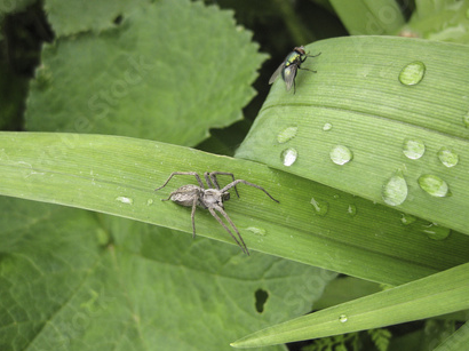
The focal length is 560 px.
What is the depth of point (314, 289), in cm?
15.3
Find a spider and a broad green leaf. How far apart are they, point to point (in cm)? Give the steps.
Spider: at (209, 199), depth ~ 13.5 cm
Broad green leaf: at (149, 74), depth ~ 18.3 cm
Offset in the image plane ~ 4.7 cm
Depth offset = 18.3 - 13.5 = 4.8 cm
Total distance = sqrt(offset in the image plane**2 + depth offset**2) = sqrt(4.7**2 + 4.8**2) = 6.7 cm
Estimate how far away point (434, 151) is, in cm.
12.3
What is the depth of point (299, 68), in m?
0.14
